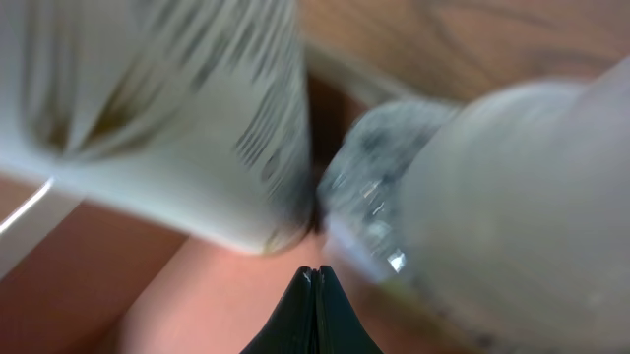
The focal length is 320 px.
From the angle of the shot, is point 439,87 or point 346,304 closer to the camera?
point 346,304

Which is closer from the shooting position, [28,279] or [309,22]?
[28,279]

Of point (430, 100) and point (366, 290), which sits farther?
point (430, 100)

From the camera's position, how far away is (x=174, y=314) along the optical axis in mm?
152

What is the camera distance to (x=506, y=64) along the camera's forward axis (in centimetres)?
21.4

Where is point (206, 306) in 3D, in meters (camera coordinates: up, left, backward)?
(-0.063, 0.051, -0.154)

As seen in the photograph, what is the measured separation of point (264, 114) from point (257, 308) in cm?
12.2

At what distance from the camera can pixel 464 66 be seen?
0.698 ft

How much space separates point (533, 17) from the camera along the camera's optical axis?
0.23m

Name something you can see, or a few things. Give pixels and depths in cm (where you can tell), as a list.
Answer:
- floor [197, 294]: 15.5 cm
- tube [168, 108]
- pale bottle [512, 197]

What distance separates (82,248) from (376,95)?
10.8 cm

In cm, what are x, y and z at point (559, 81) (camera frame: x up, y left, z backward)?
(6.3, -16.5, -21.1)

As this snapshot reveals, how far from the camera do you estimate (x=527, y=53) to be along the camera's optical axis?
0.715 feet

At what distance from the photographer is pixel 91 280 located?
11.2cm

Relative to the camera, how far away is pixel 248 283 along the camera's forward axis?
0.16 meters

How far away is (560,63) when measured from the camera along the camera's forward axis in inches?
8.51

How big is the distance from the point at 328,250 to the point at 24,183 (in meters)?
0.17

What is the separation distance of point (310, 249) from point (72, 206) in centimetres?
10.5
